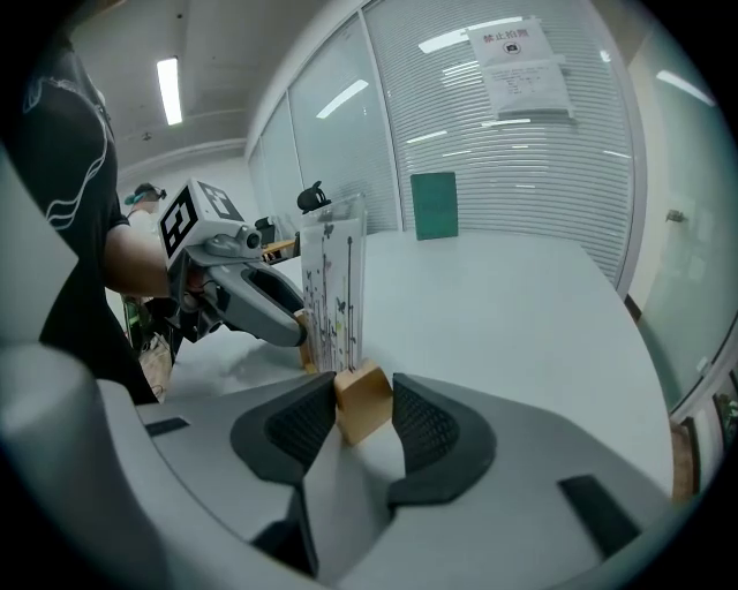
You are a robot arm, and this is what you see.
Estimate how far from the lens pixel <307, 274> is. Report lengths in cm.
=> about 12.9 centimeters
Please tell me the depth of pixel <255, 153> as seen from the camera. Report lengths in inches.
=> about 84.3 inches
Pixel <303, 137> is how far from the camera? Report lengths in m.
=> about 1.238 meters
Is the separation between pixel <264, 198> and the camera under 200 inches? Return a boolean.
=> true
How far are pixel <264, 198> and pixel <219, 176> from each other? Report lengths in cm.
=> about 126.6 centimeters
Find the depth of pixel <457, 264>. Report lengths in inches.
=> about 15.0 inches
